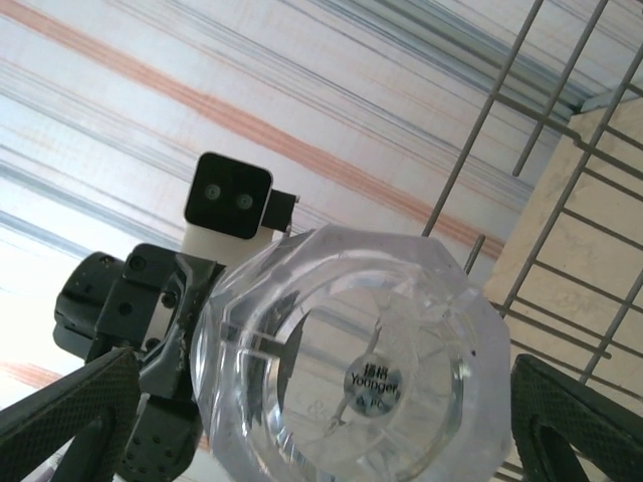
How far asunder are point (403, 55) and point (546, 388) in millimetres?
633

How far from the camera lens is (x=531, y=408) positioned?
8.5 centimetres

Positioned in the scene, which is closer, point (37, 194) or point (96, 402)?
point (96, 402)

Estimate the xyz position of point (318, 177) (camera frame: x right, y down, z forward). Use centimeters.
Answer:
(0.0, -9.9, 64.1)

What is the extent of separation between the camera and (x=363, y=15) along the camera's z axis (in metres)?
0.607

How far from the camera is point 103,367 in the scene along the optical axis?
81 mm

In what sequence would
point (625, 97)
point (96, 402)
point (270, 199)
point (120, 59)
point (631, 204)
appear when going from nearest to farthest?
1. point (96, 402)
2. point (270, 199)
3. point (631, 204)
4. point (625, 97)
5. point (120, 59)

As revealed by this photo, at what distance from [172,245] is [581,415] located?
2.095 ft

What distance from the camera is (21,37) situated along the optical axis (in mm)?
589

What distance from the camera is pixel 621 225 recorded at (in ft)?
1.372

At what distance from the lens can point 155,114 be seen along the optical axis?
615mm

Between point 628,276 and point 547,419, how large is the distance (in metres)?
0.397

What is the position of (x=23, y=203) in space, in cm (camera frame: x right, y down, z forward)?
(-46.6, -5.6, 61.8)

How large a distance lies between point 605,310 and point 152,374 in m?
0.420

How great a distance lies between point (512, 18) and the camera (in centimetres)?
52.1

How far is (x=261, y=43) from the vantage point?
60.9 centimetres

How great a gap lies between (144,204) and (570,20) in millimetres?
641

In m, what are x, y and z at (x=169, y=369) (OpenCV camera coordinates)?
(-0.064, 0.056, 0.169)

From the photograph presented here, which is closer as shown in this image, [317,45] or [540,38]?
[540,38]

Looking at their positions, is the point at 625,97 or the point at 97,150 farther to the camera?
the point at 97,150

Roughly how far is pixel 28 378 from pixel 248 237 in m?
0.666

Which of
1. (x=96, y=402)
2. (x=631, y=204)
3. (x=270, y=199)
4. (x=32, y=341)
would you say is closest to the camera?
(x=96, y=402)

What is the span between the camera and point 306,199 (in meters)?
0.645
